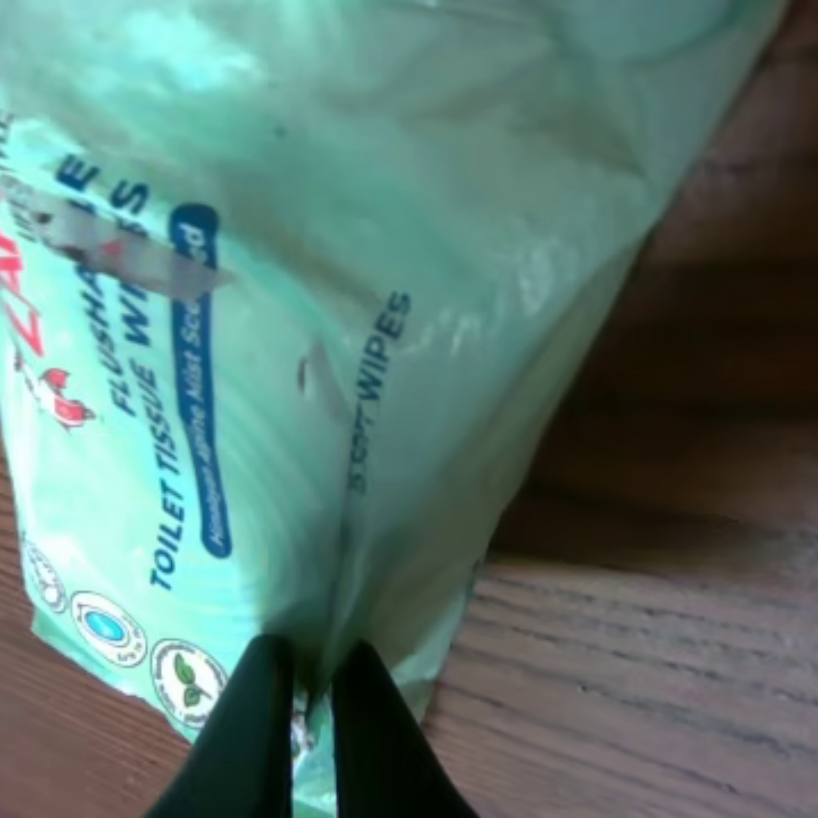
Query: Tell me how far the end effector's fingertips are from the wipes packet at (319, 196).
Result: 0.060 metres, roughly.
